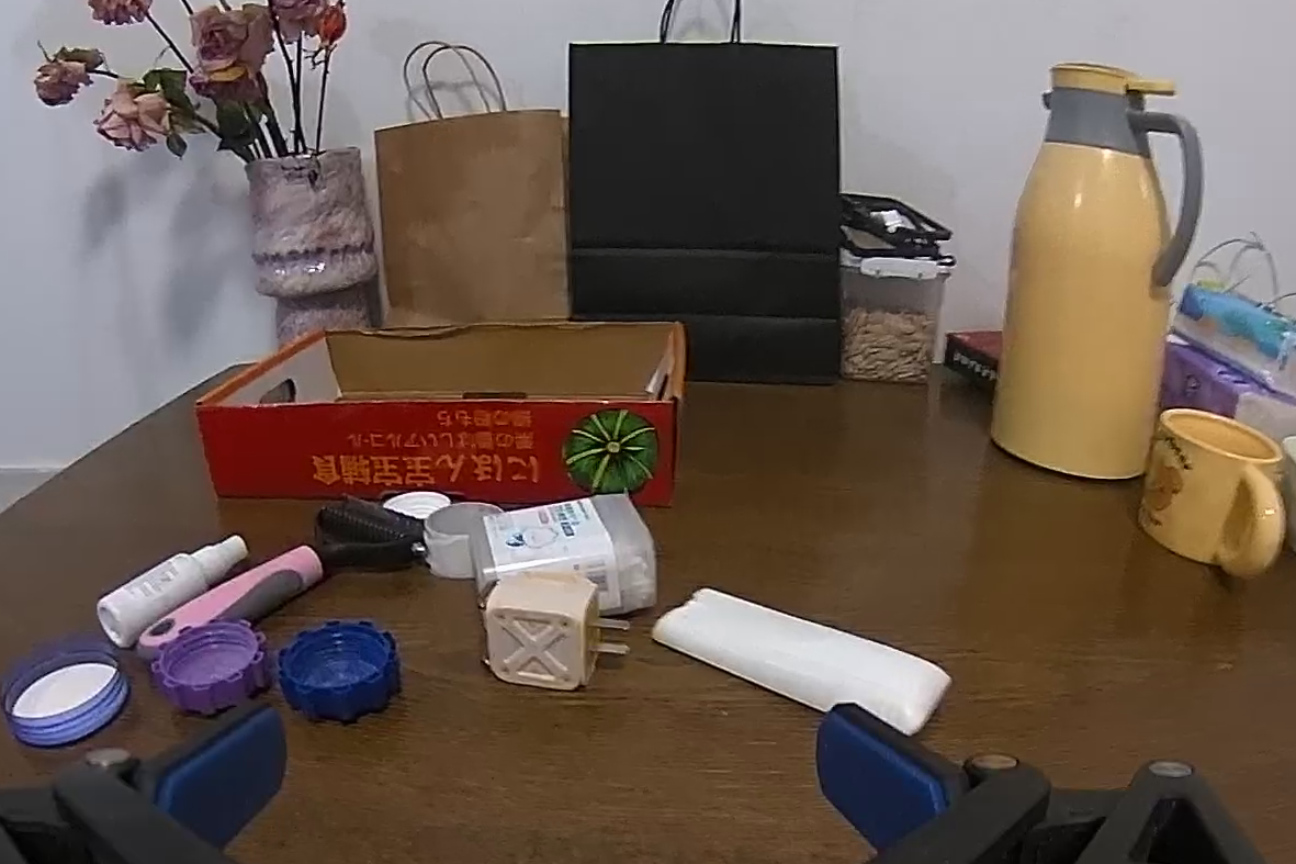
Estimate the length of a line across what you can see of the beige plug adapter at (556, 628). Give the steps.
Real span ≈ 5.0 cm
Opposite edges: (556, 572), (556, 688)
Span in pixels = 688 - 572 = 116 px
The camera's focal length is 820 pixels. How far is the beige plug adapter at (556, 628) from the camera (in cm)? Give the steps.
Distance = focal length · real span / span in pixels = 820 · 5.0 / 116 = 35.3 cm
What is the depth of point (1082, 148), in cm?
45.3
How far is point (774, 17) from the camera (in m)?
0.70
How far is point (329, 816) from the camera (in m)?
0.28
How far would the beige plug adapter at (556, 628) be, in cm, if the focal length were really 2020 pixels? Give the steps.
Distance = focal length · real span / span in pixels = 2020 · 5.0 / 116 = 87.1 cm
